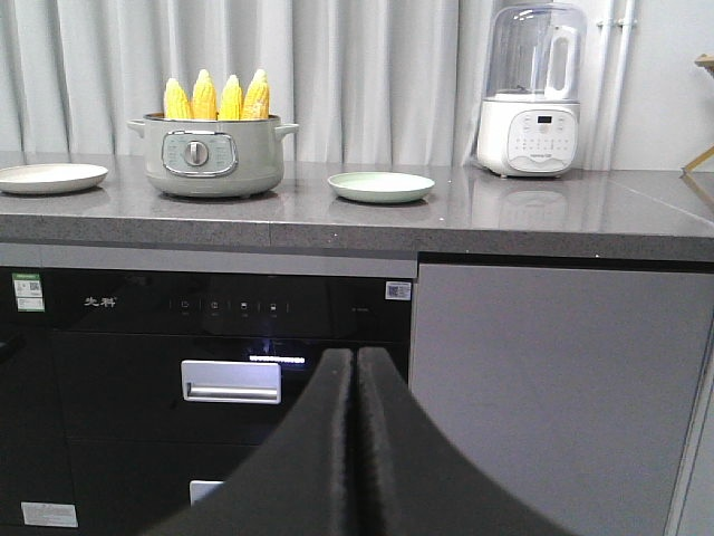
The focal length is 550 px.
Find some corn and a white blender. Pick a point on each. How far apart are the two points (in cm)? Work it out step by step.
Corn: pixel (231, 102), depth ~ 105.1 cm
White blender: pixel (530, 95), depth ~ 121.2 cm
Difference across the image ~ 61.8 cm
Depth difference = 121.2 - 105.1 = 16.1 cm
Distance = sqrt(difference across the image**2 + depth difference**2) = sqrt(61.8**2 + 16.1**2) = 63.9 cm
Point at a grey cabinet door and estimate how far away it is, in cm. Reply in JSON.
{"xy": [547, 391], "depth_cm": 90.2}
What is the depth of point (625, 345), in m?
0.872
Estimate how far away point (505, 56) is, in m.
1.271
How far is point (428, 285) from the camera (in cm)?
85.2
